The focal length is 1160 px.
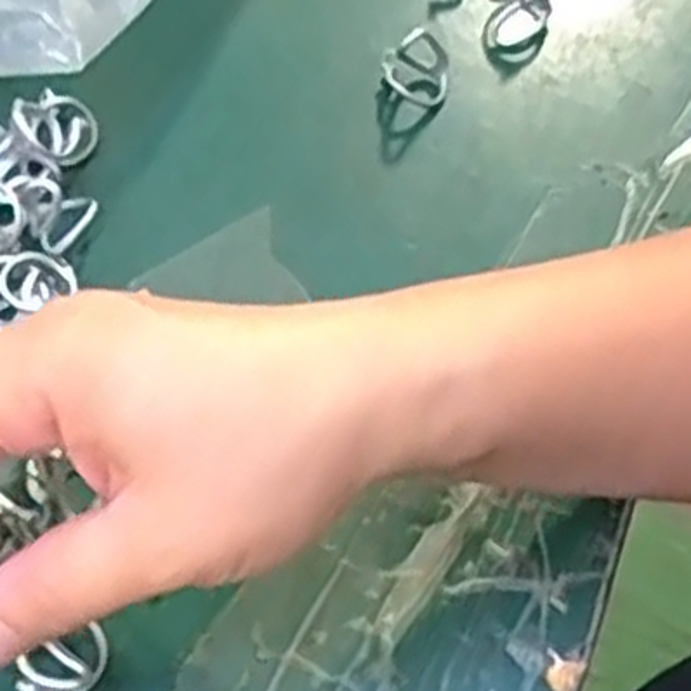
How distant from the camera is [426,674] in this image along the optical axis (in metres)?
0.308

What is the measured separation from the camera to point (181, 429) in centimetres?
23.5

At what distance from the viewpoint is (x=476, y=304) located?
265 millimetres

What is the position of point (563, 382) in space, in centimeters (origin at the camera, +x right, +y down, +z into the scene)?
(4.8, 0.8, 25.6)

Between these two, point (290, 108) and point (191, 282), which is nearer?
point (191, 282)

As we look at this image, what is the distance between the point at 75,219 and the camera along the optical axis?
39.0 cm

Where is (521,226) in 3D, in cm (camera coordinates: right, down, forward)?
(6.0, -4.1, 39.2)

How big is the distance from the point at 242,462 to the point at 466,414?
5.1 centimetres

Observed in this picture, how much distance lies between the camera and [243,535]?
24.3 cm

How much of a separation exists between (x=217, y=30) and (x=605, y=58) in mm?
150

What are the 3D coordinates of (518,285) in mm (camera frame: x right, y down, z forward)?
(41, -14, 273)

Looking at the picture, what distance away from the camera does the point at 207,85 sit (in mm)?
430

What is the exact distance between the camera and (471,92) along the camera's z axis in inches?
16.55

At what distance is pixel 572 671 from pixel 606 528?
43 millimetres

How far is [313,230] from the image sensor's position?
39.1 cm

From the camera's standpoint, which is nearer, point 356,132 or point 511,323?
point 511,323

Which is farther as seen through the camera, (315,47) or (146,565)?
(315,47)

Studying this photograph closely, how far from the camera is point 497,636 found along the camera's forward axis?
1.023ft

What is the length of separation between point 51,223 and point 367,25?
0.491 feet

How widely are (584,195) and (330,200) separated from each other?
0.287ft

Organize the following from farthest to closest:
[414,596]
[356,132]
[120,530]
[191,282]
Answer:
1. [356,132]
2. [191,282]
3. [414,596]
4. [120,530]

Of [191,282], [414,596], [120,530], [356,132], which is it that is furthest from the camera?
[356,132]

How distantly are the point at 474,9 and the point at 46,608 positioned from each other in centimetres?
29.2
